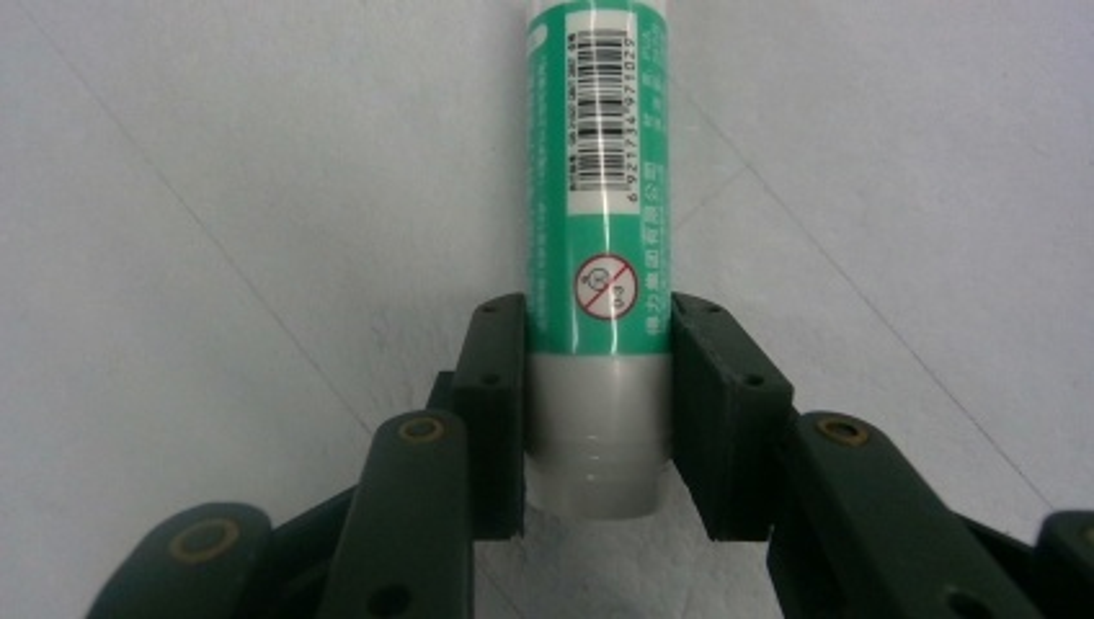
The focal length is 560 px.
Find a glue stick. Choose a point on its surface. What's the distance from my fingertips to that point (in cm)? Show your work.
Where the fingertips would meet: pixel (590, 352), depth ≈ 11.2 cm
Glue stick: pixel (597, 60), depth ≈ 8.6 cm
Forward = object depth - fingertip depth = 8.6 - 11.2 = -2.6 cm
Right of the fingertips ≈ -0.1 cm
Down from the fingertips ≈ -4.7 cm
Distance = √(forward² + right² + down²) = √((-2.6)² + (-0.1)² + (-4.7)²) = 5.4 cm
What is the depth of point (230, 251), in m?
0.11
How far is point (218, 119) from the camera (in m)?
0.11
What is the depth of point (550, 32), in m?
0.09
